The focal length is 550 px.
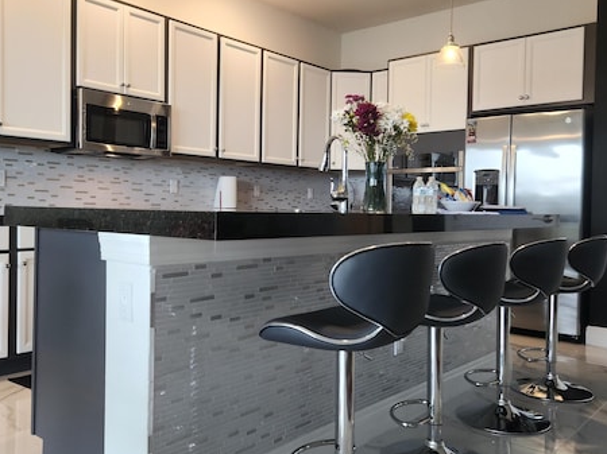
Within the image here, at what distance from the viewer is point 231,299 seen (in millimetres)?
1742

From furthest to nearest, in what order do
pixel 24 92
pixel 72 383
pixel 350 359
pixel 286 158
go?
1. pixel 286 158
2. pixel 24 92
3. pixel 72 383
4. pixel 350 359

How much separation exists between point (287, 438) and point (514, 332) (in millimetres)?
3172

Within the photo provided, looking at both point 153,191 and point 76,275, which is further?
point 153,191

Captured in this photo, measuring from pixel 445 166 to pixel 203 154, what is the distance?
217 centimetres

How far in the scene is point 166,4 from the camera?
434 centimetres

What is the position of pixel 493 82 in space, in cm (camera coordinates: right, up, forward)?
(162, 124, 476)

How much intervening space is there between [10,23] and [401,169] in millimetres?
3440

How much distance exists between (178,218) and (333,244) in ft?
3.05

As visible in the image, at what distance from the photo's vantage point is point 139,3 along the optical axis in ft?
13.6

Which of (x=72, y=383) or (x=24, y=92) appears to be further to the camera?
(x=24, y=92)

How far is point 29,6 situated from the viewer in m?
3.27

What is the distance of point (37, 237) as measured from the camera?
2.00 metres

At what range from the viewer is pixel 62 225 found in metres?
1.65

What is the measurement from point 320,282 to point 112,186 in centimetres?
251

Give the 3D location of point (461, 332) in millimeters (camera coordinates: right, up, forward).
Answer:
(868, -577, 3055)

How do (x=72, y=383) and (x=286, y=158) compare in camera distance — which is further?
(x=286, y=158)

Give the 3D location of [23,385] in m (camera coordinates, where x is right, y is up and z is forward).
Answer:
(-1.52, -0.86, 2.96)

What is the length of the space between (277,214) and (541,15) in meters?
4.47

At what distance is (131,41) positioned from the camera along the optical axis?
3.84 meters

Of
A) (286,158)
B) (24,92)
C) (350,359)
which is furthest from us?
(286,158)

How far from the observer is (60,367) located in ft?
6.18

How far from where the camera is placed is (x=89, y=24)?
11.8 ft
